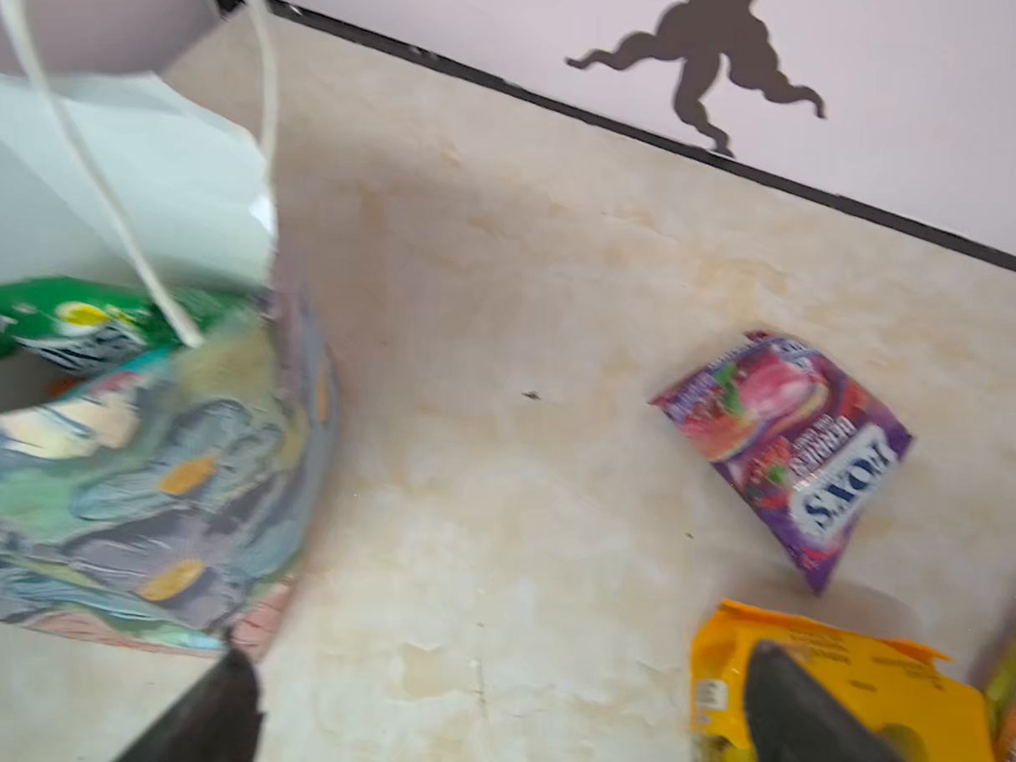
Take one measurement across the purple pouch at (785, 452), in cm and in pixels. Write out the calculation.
Actual span ≈ 11.8 cm
Edge pixels: (739, 493), (863, 387)
Span in pixels = √((863 − 739)² + (493 − 387)²) = 163 px
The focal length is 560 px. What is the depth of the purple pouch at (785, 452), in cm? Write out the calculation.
Distance = focal length × actual span ÷ span in pixels = 560 × 11.8 ÷ 163 = 40.5 cm
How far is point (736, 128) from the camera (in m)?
0.561
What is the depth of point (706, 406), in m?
0.401
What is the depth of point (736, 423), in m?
0.390
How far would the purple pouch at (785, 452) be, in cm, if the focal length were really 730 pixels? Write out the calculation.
Distance = focal length × actual span ÷ span in pixels = 730 × 11.8 ÷ 163 = 52.8 cm
